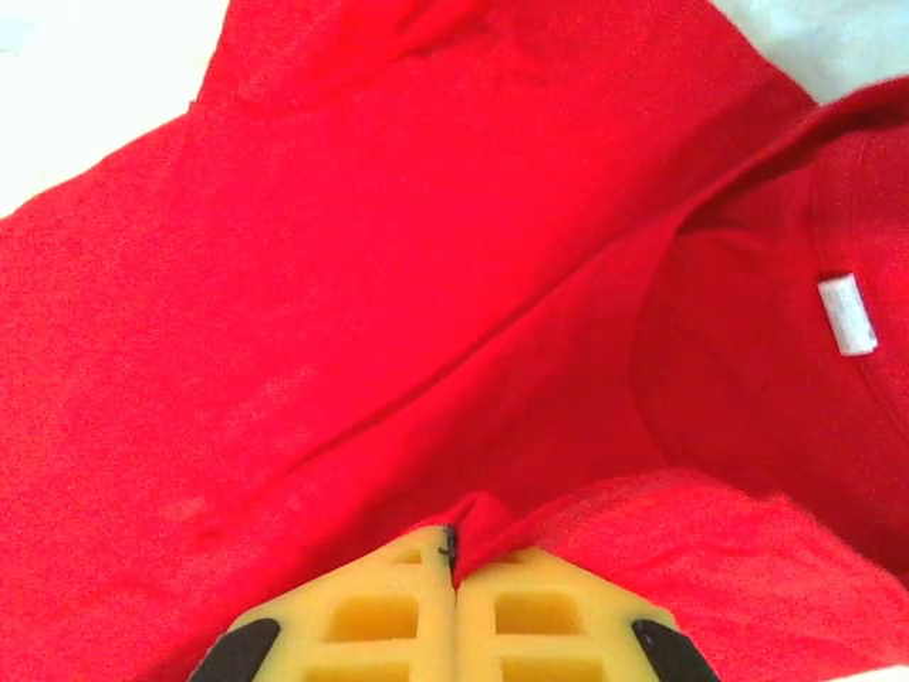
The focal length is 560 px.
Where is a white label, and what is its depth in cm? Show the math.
Location: (857, 340)
Edge pixels: (834, 278), (862, 355)
Span in the image = √((862 − 834)² + (355 − 278)²) = 82 px
Real span ≈ 2.7 cm
Depth = focal length × real span / span in the image = 560 × 2.7 / 82 = 18.4 cm
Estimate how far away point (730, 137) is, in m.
0.203
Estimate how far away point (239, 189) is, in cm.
27.4
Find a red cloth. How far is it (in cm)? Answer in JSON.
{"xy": [335, 309], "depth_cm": 25.3}
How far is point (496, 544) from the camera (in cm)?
8.2
